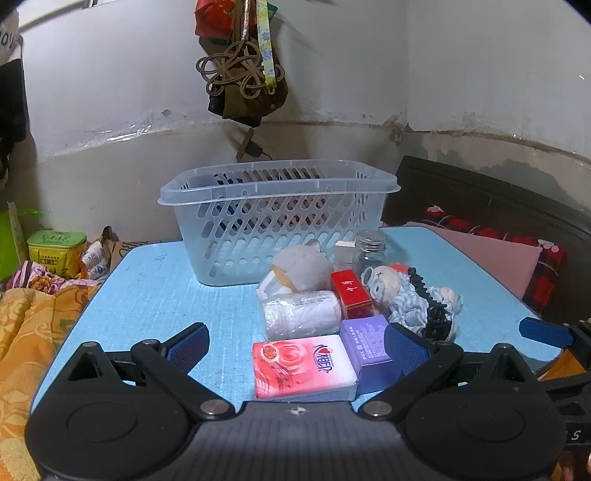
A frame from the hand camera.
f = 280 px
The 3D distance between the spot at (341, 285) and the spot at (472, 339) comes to 146 millimetres.
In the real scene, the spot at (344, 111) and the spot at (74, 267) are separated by 1301 millimetres, point to point.
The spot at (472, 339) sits 226 millimetres from the camera.
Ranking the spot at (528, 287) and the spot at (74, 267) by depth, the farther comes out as the spot at (74, 267).
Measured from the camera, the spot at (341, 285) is 238 millimetres away.
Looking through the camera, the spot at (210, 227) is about 280 millimetres away.
